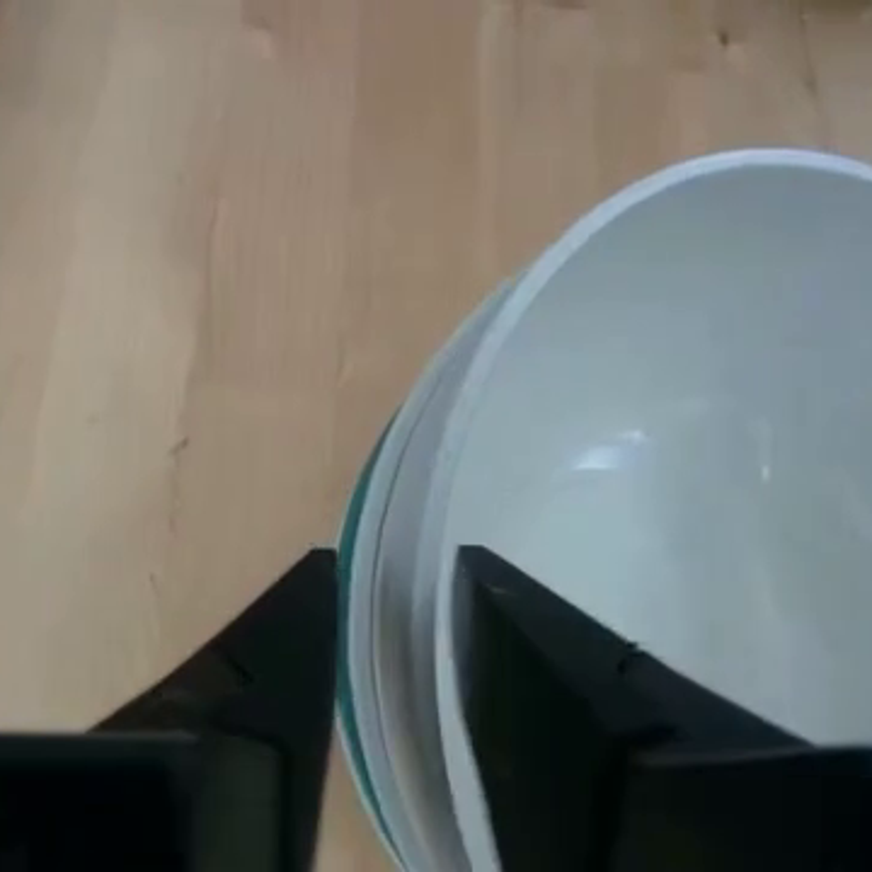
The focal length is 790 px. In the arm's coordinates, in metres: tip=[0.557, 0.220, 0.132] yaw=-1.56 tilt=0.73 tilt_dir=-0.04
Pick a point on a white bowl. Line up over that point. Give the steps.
White bowl: pixel (766, 444)
Spot straight below the gripper: (396, 579)
Offset right in the picture ≈ 0.088 m
Offset up in the picture ≈ 0.040 m
Picture right, in the arm's axes = (cos(yaw), sin(yaw)) = (cos(-1.56), sin(-1.56)) = (0.011, -1.000)
Picture up, in the arm's axes = (-sin(yaw), cos(yaw)) = (1.000, 0.011)
Move = offset right × picture right + offset up × picture up = 0.088 × (0.011, -1.000) + 0.040 × (1.000, 0.011) = (0.041, -0.088) m
Goal = tip + move = (0.557, 0.220) + (0.041, -0.088) = (0.598, 0.132) m
Length of the move = √(0.041² + (-0.088)²) = 0.097 m
Lined up before the move (within 0.02 m)? 0.097 ≥ 0.02, so no
